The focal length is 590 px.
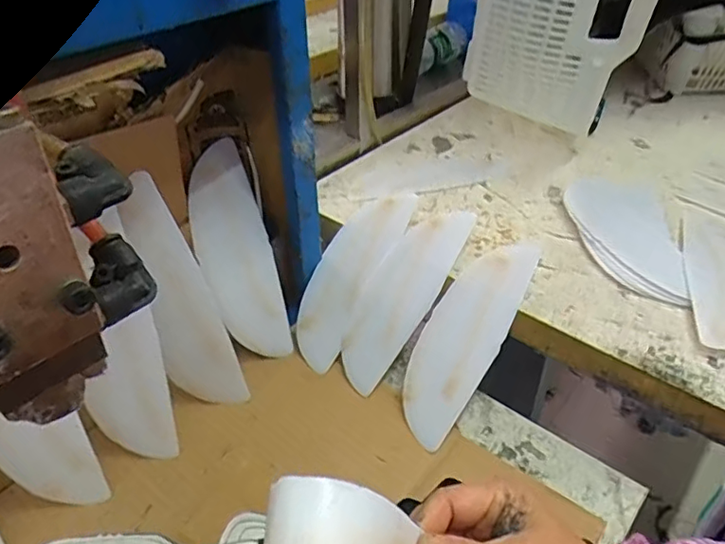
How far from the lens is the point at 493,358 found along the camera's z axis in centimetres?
54.3

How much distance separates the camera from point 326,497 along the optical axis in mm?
251

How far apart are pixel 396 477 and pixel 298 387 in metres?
0.132

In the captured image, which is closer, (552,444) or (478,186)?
(552,444)

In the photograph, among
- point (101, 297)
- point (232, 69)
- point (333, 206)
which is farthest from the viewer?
point (333, 206)

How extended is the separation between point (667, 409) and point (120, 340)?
0.459 m

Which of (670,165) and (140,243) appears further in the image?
(670,165)

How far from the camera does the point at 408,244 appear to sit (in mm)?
641

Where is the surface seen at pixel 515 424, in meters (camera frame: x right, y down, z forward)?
(0.139, 0.138, 0.541)

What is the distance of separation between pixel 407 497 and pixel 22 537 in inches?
11.61

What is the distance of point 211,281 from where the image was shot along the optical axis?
57.8 cm

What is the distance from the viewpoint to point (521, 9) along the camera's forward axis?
71.5 centimetres

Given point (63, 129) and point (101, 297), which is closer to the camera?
point (101, 297)

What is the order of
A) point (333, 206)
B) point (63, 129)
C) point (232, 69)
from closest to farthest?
point (63, 129), point (232, 69), point (333, 206)

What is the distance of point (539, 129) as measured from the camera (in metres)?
0.860

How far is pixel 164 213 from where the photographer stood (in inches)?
19.92

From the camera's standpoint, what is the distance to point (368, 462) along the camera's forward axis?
19.90 inches

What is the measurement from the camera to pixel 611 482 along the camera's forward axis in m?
0.493

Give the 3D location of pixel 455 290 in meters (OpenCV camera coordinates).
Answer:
(0.090, 0.018, 0.578)

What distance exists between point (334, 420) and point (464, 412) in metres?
0.122

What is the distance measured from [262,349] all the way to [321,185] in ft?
0.815

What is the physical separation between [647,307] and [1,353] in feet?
1.792

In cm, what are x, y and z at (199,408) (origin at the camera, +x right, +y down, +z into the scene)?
(-15.0, 12.6, 54.5)
